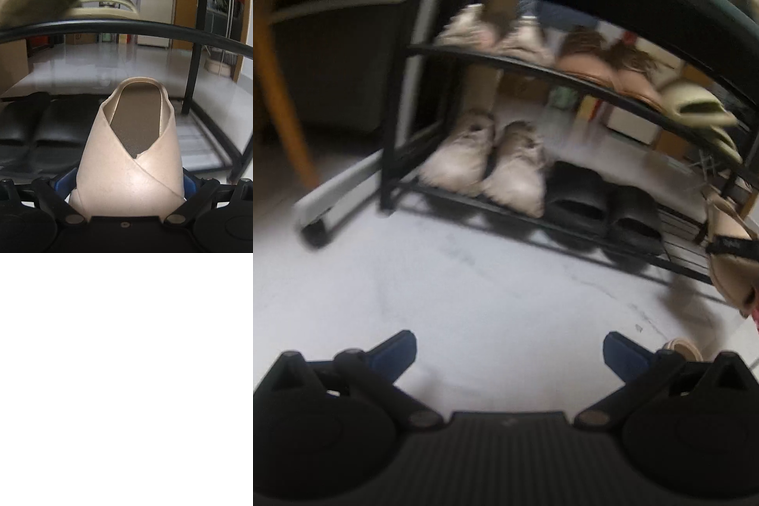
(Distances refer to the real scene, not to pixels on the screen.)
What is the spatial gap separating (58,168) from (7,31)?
21.5 centimetres

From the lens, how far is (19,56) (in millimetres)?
774

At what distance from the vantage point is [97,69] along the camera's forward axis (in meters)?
1.05

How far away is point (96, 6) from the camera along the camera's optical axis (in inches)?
6.44

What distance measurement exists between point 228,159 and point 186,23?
241.8 cm

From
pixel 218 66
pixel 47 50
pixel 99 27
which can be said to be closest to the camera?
pixel 99 27

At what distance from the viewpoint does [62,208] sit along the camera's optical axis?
0.203 feet

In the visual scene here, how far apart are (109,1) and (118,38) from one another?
2685mm

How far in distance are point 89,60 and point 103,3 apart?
1.23 metres

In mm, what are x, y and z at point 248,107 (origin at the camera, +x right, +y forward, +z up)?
(614, 720, 97)

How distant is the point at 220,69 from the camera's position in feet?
3.92

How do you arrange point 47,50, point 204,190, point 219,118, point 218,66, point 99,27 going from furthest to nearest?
point 47,50, point 218,66, point 219,118, point 99,27, point 204,190

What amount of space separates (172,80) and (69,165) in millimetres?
834

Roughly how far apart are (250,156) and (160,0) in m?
2.62

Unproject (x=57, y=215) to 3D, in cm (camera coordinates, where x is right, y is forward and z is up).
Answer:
(-2.7, 5.7, -3.4)

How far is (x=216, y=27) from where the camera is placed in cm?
209.4

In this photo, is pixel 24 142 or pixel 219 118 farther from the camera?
pixel 219 118

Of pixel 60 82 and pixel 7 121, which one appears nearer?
pixel 7 121

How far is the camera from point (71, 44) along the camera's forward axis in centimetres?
231.0

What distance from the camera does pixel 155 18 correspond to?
218.8 cm

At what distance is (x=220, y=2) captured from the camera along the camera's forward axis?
84.62 inches

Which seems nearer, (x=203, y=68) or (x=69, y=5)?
(x=69, y=5)

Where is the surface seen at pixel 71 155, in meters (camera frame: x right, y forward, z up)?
(-0.091, 0.279, -0.049)
